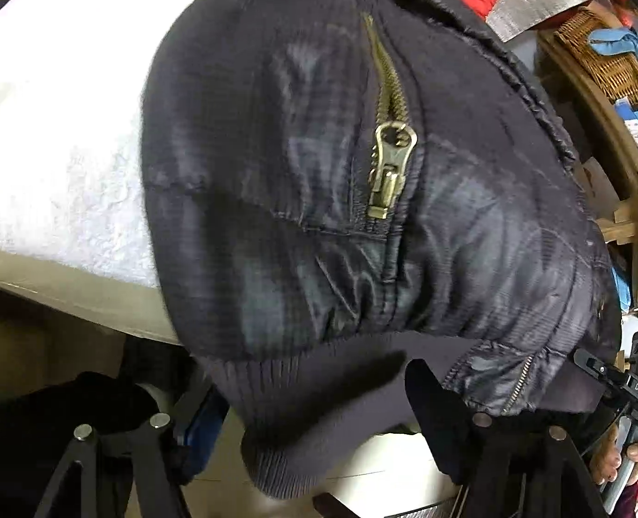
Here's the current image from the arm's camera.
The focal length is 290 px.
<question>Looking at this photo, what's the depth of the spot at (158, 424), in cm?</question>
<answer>About 6.1 centimeters from the camera.</answer>
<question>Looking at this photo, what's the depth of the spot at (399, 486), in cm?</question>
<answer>About 65.4 centimeters from the camera.</answer>
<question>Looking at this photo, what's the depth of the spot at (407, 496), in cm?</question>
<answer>About 66.1 centimeters from the camera.</answer>
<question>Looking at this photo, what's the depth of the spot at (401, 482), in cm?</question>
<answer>About 65.8 centimeters from the camera.</answer>
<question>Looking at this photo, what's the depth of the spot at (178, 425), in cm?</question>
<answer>About 6.3 centimeters from the camera.</answer>
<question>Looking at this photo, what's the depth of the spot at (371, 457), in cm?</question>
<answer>About 63.2 centimeters from the camera.</answer>
